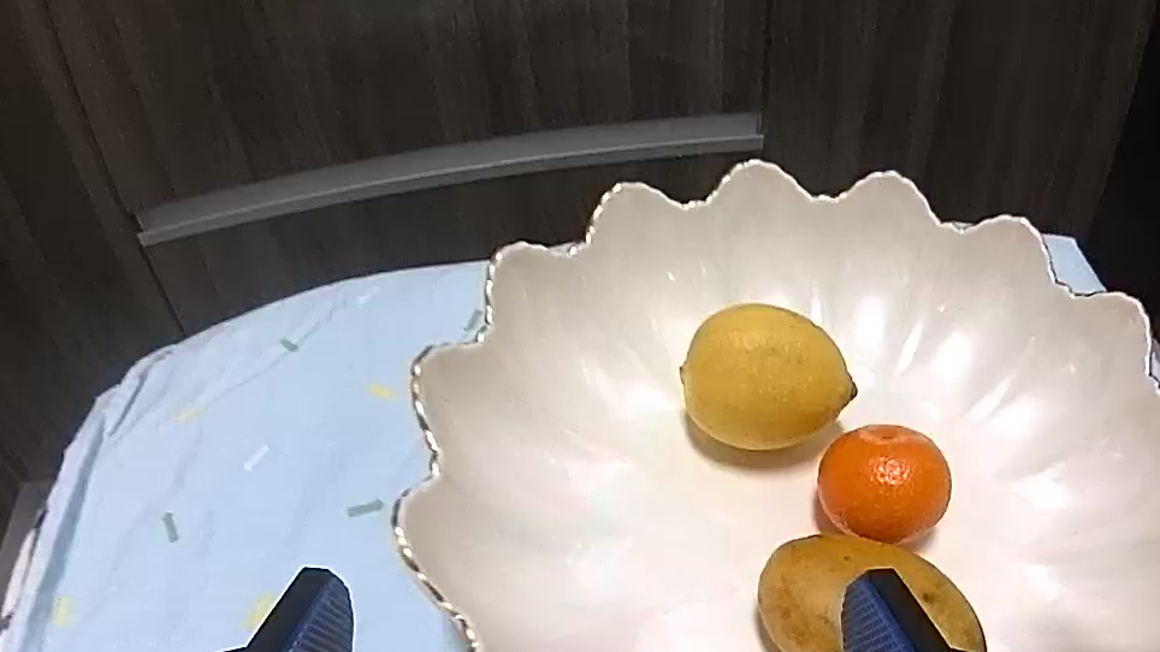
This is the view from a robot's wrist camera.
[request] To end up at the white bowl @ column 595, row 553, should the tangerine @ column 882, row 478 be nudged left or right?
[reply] left
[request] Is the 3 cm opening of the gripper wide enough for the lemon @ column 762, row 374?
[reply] no
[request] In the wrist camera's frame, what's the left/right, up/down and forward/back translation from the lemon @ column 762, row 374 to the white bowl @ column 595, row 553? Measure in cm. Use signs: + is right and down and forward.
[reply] [-5.8, 6.3, 0.6]
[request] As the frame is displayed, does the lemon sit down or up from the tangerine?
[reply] up
